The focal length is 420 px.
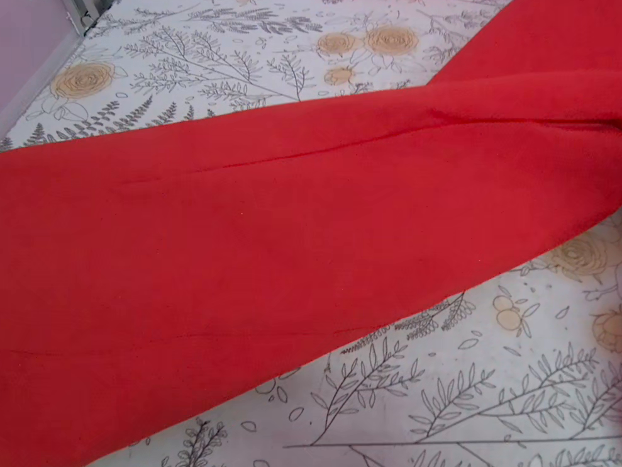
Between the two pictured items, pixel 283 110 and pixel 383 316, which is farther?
pixel 283 110

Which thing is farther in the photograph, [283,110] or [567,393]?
[283,110]

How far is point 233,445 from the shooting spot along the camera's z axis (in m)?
0.161

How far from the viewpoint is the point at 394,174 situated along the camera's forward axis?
212 mm

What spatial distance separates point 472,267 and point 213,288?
0.117 m

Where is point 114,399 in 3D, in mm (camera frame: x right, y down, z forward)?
(-74, 61, 176)

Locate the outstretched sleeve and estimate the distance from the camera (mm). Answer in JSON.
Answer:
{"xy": [180, 247], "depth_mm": 212}

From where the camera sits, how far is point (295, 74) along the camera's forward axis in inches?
11.83

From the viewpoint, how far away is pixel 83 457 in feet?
0.545

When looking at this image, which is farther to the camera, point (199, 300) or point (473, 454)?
point (199, 300)

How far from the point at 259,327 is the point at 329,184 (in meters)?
0.075

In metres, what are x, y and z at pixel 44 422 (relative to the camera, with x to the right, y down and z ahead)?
(-0.098, 0.067, 0.176)

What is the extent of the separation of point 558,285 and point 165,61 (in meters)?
0.299

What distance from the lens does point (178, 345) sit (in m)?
0.185

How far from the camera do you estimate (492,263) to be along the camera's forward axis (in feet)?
0.595

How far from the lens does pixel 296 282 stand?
7.56 inches

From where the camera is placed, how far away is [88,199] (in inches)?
9.40

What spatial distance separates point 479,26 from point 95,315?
311 mm
